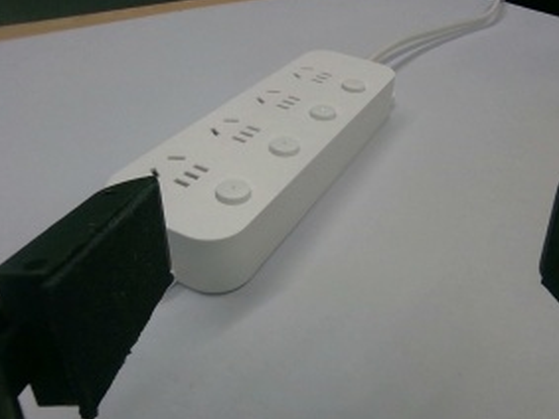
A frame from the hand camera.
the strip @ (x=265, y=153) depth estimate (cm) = 21.0
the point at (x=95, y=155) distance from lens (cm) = 26.3
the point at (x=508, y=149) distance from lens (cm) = 27.5
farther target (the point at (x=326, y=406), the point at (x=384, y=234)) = point at (x=384, y=234)
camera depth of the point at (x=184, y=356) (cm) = 16.2
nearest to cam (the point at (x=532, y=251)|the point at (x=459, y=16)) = point at (x=532, y=251)
